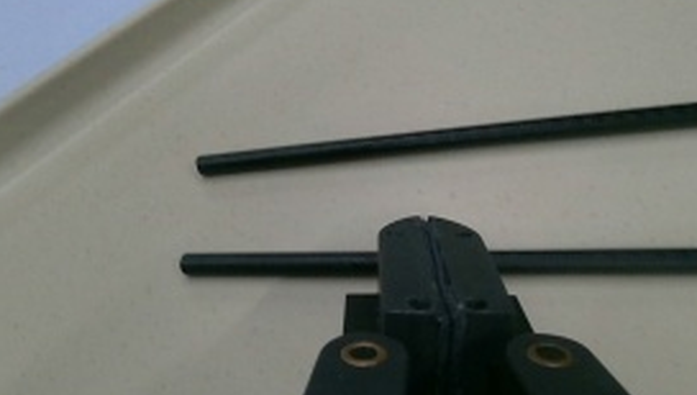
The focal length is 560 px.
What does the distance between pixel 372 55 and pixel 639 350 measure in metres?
0.093

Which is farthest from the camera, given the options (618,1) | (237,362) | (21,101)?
(618,1)

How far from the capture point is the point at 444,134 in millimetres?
131

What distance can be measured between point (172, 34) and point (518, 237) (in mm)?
100

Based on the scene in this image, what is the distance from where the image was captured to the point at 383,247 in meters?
0.087

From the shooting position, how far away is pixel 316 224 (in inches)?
4.80

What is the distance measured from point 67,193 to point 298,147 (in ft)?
0.174

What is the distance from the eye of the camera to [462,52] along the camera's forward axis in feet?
0.480

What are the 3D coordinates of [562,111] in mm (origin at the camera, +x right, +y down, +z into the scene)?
(52, -21, 135)

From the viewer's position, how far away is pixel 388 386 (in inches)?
2.35

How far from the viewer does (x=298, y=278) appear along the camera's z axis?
4.56 inches

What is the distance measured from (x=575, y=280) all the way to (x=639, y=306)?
13 mm

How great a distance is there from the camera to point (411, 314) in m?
0.071

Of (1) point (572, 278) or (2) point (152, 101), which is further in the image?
(2) point (152, 101)

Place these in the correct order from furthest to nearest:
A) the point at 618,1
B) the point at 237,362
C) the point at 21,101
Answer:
the point at 618,1 → the point at 21,101 → the point at 237,362

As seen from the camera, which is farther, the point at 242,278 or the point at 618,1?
the point at 618,1

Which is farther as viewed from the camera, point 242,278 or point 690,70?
point 690,70

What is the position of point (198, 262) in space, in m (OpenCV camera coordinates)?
(-0.031, 0.014, 0.117)

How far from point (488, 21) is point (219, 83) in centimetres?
7.3

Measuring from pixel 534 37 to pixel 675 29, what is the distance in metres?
0.038

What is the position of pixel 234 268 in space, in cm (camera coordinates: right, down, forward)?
(-2.4, 1.5, 11.6)

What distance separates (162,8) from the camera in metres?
0.143

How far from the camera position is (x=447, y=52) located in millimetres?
146
